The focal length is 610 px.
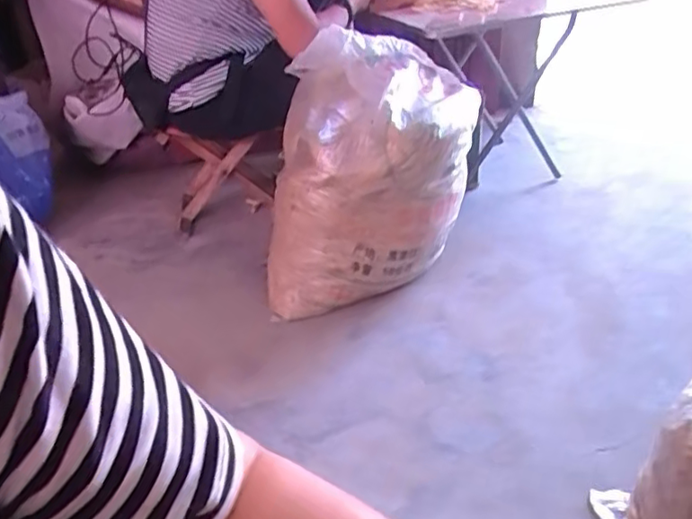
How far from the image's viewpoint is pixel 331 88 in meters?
1.184

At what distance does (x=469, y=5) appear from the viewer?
1224 mm

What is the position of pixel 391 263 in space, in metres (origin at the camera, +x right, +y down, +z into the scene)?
(0.088, 0.008, 1.186)

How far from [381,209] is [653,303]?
0.606 m

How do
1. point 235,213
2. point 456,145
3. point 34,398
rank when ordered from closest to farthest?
1. point 34,398
2. point 456,145
3. point 235,213

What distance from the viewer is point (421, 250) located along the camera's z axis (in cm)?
123.6

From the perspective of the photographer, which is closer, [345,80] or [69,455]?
[69,455]

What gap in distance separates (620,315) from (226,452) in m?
1.113

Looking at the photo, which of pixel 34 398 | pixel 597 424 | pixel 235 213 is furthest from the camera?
pixel 235 213

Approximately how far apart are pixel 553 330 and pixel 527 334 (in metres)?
0.057

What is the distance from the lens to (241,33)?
1252mm

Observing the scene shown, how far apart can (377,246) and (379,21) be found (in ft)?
1.849

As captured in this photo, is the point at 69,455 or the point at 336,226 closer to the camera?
the point at 69,455

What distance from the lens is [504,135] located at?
1.834 m

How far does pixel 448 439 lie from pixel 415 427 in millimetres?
58

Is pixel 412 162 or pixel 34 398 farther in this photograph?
pixel 412 162

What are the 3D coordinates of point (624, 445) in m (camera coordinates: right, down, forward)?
(0.436, 0.292, 0.963)

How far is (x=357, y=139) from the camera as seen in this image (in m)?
1.081

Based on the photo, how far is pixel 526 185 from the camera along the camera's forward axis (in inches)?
68.40

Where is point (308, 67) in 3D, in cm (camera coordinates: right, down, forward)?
(-7.2, -37.3, 119.2)

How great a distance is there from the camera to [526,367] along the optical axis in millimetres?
1096

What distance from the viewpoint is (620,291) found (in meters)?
1.307

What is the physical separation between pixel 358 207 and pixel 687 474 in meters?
0.651
